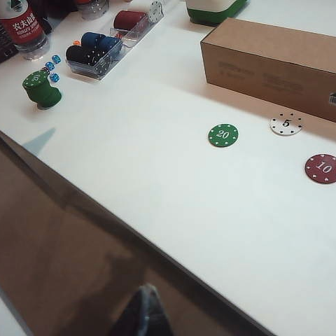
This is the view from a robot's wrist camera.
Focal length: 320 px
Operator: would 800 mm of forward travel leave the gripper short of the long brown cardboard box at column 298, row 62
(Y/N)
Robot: N.
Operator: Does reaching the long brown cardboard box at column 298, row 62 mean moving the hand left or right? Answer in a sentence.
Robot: Relative to my fingers, the long brown cardboard box at column 298, row 62 is on my right.
